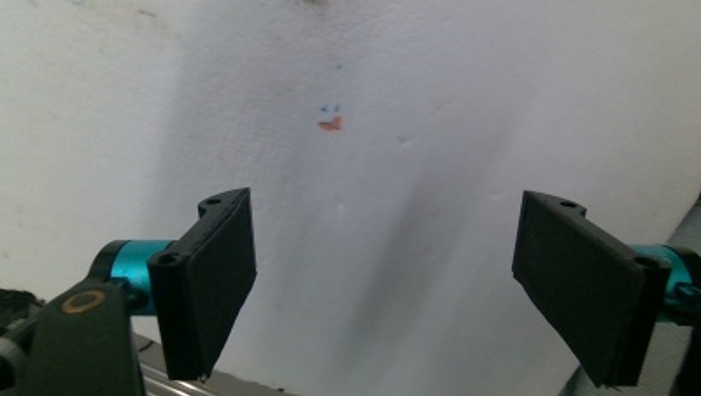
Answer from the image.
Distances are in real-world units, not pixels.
**distance from the spot at (7,197) to the spot at (55,209)? Roughly is fine.**
2 cm

**distance from the spot at (135,305) to the spot at (56,223)? Roughly is fine.**
13 cm

**distance from the spot at (381,163) to the spot at (354,169)? Roughly is fine.**
1 cm

**the depth at the spot at (135,305)? Roughly is fine.**
8 cm

